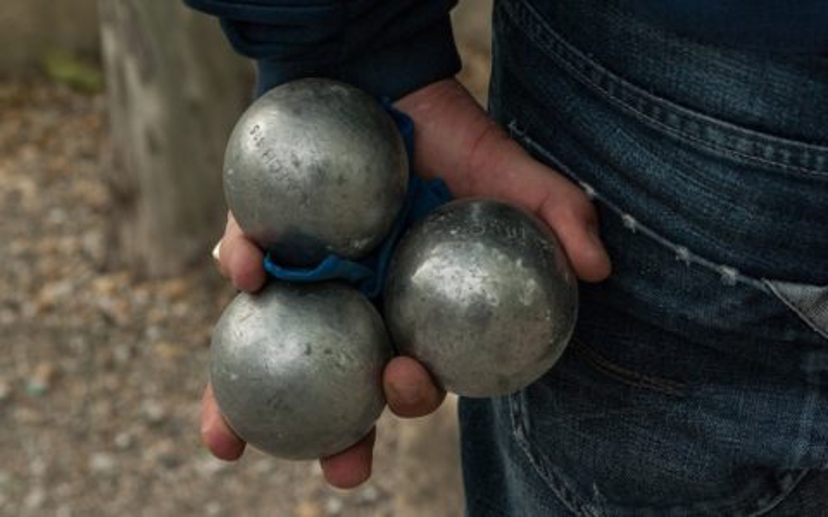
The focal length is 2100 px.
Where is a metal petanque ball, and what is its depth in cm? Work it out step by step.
Location: (482, 297)
Edges: (435, 211), (528, 383)
Apparent span = √((528 - 435)² + (383 - 211)²) = 196 px
Real span ≈ 7.4 cm
Distance from the camera = focal length · real span / apparent span = 2100 · 7.4 / 196 = 79.3 cm
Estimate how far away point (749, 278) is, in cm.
79.6
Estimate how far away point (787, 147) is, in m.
0.766
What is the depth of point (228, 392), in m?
0.810
